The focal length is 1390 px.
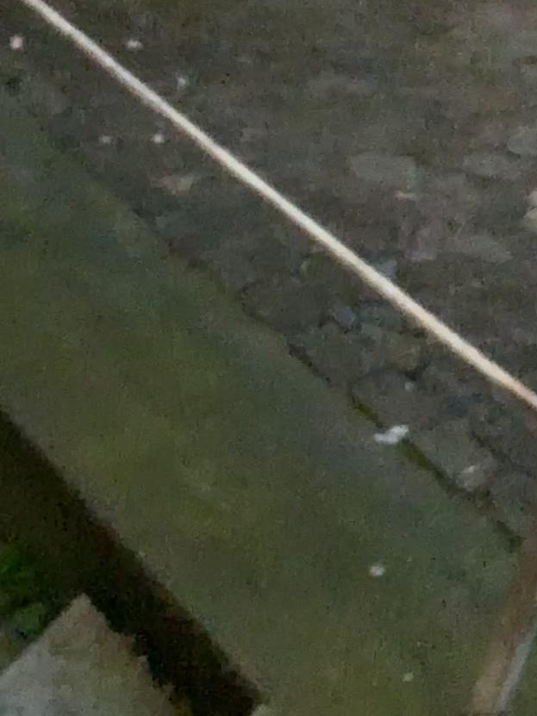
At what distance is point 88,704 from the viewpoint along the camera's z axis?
1.68m

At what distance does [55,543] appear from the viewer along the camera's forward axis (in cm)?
190

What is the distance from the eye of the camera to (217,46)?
254 cm

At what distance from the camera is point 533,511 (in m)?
1.29

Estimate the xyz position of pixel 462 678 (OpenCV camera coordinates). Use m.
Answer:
(0.21, 0.35, 1.55)

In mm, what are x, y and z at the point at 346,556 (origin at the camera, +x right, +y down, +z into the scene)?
(93, 238, 1681)

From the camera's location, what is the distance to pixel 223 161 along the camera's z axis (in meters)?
1.46

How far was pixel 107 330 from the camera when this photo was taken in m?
1.93

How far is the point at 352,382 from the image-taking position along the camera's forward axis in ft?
6.26

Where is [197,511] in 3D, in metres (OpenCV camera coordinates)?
(-0.09, 0.19, 1.70)

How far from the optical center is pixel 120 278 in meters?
2.02

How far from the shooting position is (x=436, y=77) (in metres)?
2.54
